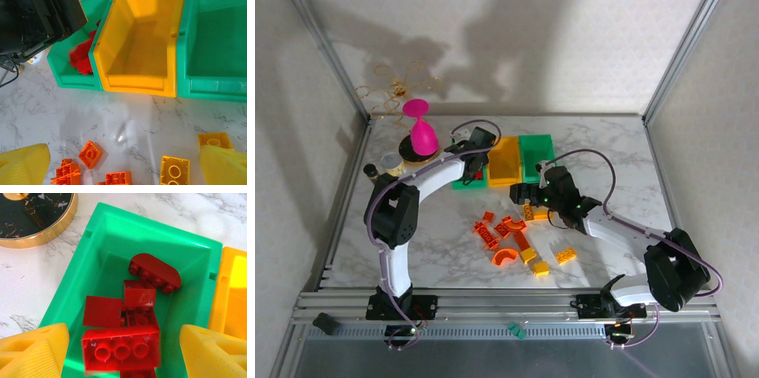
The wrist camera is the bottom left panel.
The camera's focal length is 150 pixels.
> What's the camera's distance to the round-topped red arch brick near <154, 272>? Report lengths in centimeters. A rough figure will do.
17
> which is nearer, the black gold-rimmed disc near <35, 212> or point <57, 316>
point <57, 316>
> In this image, is point <243, 248> over 10cm away from the camera? Reply YES or NO.
YES
> What distance separates point <12, 207> from the camera? Report lengths in centimeters. A rough figure will do.
20
> i need the depth for point <60, 258>
Report lengths in centimeters. A rough figure will do.
20
> In three-dimensional space, how far apart are the black gold-rimmed disc near <35, 212> and point <60, 258>? Report lengths in centimeters. A rough figure will do.
7
